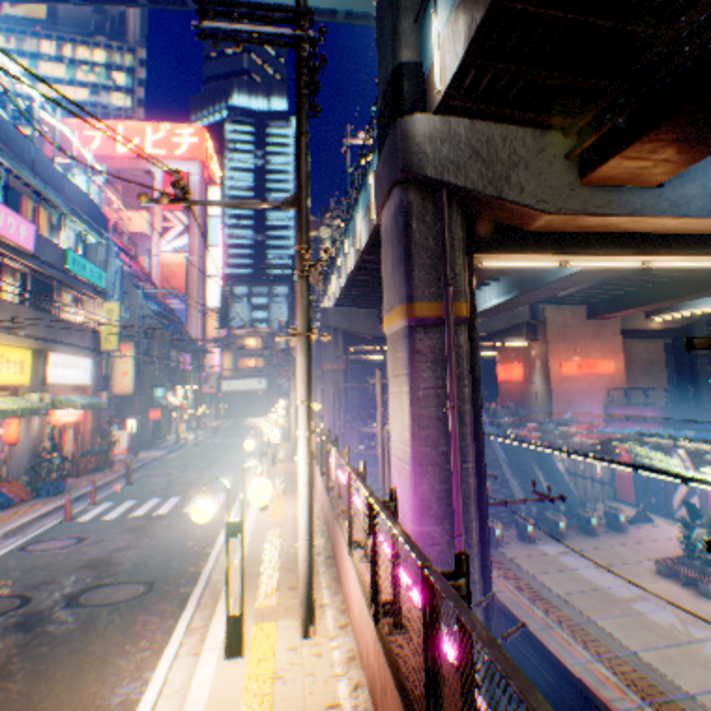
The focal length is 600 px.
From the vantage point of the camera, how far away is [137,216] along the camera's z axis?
63182 mm

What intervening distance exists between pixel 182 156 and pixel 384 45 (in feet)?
187

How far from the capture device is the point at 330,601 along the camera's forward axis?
33.4 ft

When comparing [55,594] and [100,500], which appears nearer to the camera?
[55,594]

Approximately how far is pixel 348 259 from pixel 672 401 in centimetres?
5267

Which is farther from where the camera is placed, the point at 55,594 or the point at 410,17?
the point at 410,17

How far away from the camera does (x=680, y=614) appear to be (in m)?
23.4

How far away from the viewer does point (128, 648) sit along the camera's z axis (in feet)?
31.8

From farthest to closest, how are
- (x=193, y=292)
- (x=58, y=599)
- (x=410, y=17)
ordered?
(x=193, y=292) > (x=410, y=17) > (x=58, y=599)

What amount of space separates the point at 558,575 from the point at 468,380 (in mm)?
20243

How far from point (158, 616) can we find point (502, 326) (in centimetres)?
3837

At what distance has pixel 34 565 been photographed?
1489cm

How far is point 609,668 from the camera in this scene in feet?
65.3

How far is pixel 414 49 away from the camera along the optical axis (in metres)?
13.5

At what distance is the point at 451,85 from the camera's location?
452 inches

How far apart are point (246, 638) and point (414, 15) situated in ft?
43.3

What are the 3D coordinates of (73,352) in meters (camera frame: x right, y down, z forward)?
(-12.18, -0.36, 28.51)

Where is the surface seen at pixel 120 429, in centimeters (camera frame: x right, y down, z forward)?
(-1201, 359, 3406)

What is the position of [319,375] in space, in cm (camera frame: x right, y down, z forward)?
(-314, 156, 5880)

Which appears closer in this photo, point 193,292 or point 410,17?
point 410,17

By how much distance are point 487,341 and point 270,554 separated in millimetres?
36299

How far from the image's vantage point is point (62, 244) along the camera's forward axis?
27.2 meters

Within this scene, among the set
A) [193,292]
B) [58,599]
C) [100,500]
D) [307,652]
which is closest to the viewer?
[307,652]
